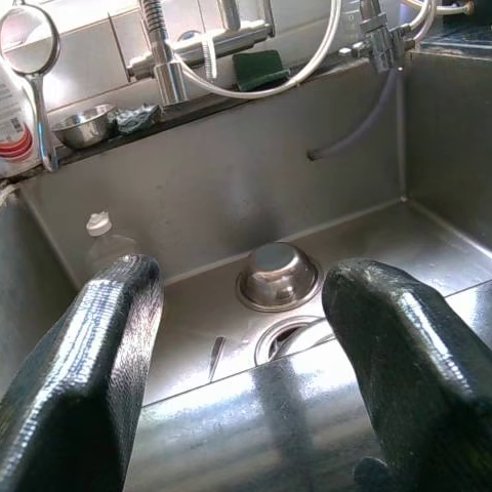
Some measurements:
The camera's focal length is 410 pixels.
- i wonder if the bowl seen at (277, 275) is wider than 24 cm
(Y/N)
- N
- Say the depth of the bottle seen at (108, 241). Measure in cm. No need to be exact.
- approximately 50 cm
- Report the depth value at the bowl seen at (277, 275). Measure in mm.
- approximately 534 mm
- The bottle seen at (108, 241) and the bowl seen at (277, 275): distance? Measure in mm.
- approximately 219 mm
